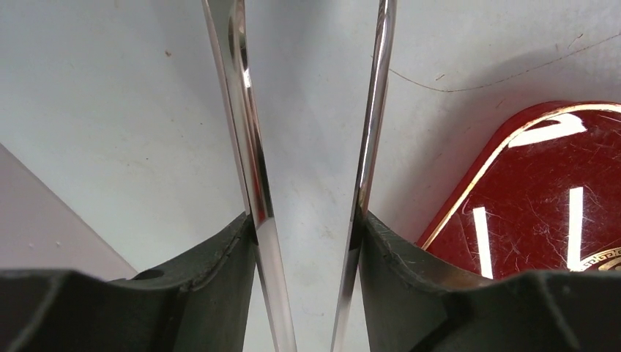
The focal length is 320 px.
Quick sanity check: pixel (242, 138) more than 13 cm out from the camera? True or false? True
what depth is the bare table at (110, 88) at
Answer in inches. Approximately 6.3 in
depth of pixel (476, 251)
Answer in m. Approximately 0.185 m
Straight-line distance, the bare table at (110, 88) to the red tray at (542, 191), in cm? Approximately 22.3 cm
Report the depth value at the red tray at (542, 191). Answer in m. Approximately 0.153 m
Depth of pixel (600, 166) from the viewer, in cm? Approximately 14.1 cm
